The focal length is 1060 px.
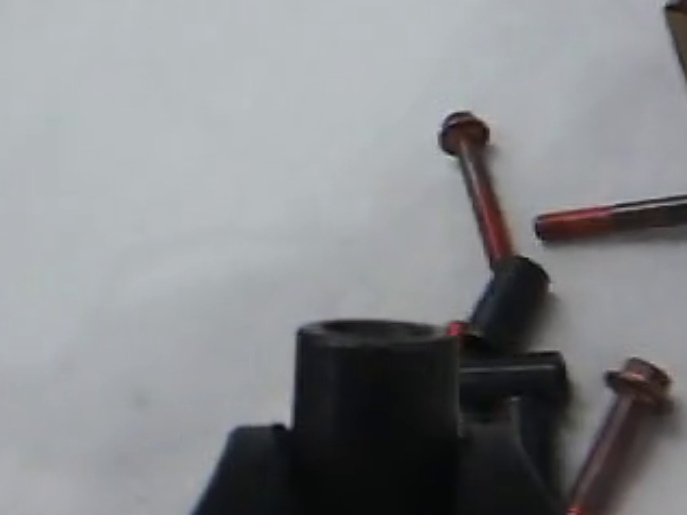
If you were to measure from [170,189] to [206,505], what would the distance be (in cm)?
40.3

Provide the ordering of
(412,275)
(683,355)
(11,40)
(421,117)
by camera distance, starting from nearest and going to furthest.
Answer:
1. (683,355)
2. (412,275)
3. (421,117)
4. (11,40)

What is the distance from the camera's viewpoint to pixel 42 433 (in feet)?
1.404

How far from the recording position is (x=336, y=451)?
4.17 inches

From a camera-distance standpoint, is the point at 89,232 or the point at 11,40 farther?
the point at 11,40

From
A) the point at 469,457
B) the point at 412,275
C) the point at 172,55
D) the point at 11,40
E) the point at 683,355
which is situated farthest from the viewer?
the point at 11,40

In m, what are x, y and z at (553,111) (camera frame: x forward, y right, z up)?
(0.408, 0.082, 0.057)

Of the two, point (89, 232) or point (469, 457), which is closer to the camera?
point (469, 457)

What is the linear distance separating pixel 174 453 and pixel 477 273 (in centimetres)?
12.8

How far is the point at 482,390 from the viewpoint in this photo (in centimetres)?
33.3

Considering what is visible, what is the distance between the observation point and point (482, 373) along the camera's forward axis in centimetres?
33.4

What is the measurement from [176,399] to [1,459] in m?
0.079

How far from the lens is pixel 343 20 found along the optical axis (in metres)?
0.504

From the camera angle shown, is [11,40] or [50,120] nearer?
[50,120]

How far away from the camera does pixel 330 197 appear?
43.5 cm

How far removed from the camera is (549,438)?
317mm

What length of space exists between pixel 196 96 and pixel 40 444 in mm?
186

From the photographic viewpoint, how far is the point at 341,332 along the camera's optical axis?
114 mm

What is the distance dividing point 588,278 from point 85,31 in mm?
368

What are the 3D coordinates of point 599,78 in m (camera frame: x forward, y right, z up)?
(0.408, 0.100, 0.070)

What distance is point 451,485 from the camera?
0.102m

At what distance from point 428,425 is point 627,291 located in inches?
10.00

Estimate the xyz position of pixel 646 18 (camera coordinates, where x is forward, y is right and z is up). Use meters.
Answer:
(0.416, 0.121, 0.096)
